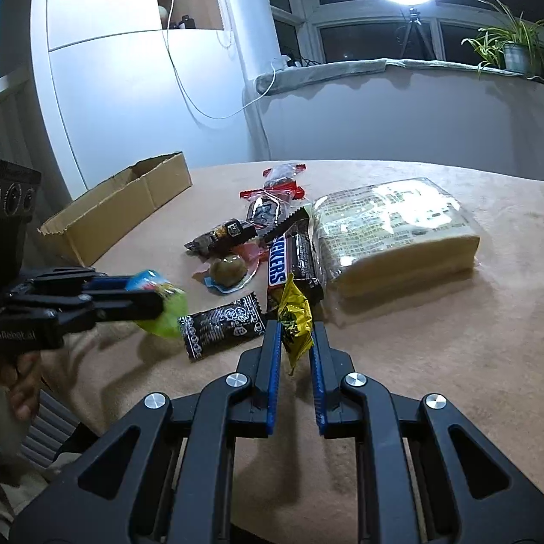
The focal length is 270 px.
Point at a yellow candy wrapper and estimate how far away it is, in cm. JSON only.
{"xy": [296, 321], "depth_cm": 11.8}
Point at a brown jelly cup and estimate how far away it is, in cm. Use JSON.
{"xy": [228, 269], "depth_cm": 18.5}
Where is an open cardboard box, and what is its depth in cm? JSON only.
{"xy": [118, 210], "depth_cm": 29.8}
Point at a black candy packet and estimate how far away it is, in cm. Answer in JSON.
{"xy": [221, 327], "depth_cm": 14.8}
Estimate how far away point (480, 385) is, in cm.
9.4
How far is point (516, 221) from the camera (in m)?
0.189
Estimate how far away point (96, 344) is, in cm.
15.9
